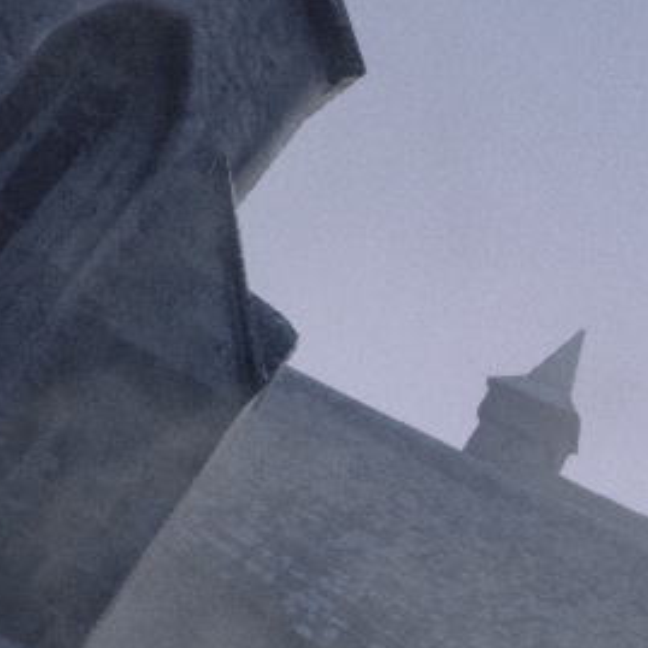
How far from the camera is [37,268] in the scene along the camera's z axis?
209 inches

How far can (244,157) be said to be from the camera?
6394 mm

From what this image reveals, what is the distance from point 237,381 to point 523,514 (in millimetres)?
15591

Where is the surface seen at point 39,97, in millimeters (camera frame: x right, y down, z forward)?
(-1798, -1396, 5193)

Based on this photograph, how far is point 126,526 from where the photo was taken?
5.37 meters

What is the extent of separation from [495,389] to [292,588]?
2084cm

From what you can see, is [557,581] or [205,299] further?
[557,581]

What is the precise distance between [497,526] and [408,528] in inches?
98.4

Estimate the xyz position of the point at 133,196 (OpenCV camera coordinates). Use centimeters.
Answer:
(-132, -85, 558)

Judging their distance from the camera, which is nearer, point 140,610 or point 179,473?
point 179,473

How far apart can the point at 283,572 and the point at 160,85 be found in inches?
469

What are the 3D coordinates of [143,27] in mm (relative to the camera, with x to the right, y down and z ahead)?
(-1161, -1875, 5335)

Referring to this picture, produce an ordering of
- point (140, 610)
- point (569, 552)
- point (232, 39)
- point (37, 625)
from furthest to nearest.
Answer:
point (569, 552) > point (140, 610) > point (232, 39) > point (37, 625)

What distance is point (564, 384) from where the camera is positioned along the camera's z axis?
34226mm

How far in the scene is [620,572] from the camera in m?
17.7

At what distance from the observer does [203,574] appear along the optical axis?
14983 millimetres

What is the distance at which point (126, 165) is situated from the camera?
18.3 ft

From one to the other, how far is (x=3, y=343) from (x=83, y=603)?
186 centimetres

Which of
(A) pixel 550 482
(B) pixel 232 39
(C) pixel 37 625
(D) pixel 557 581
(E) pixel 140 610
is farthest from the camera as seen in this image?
(A) pixel 550 482

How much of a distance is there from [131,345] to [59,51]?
1966 millimetres

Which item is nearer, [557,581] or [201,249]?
[201,249]

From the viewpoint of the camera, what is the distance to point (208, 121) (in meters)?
5.86

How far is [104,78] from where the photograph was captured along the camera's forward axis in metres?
5.55
